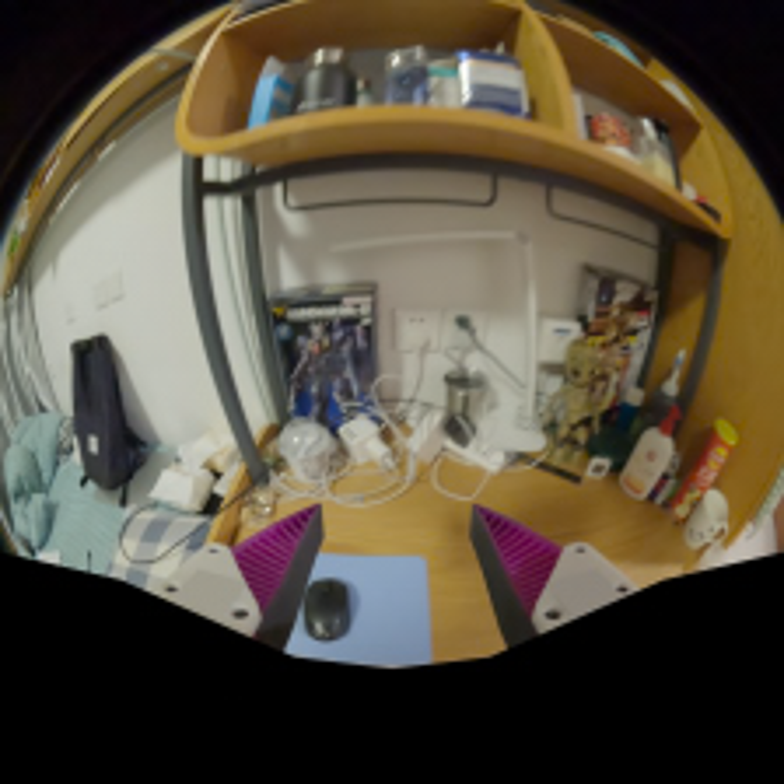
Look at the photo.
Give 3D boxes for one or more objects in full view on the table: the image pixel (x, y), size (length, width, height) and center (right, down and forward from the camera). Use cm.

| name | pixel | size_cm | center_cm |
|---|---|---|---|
| white power adapter | [428, 435] | [7.5, 3.2, 9.8] | [6.1, 9.4, 55.4] |
| white power adapter | [362, 439] | [11.1, 6.5, 6.5] | [-4.9, 10.9, 57.0] |

